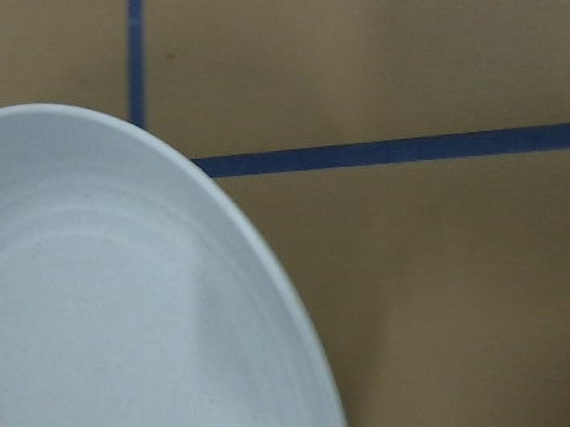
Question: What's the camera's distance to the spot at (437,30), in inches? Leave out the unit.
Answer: 9.9

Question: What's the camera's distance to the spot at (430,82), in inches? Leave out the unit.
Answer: 10.0

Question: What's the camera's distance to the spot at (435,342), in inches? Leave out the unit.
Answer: 9.9

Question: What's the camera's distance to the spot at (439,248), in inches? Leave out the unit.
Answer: 9.9

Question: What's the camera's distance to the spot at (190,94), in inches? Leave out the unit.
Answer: 11.6

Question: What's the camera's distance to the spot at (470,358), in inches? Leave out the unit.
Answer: 9.7

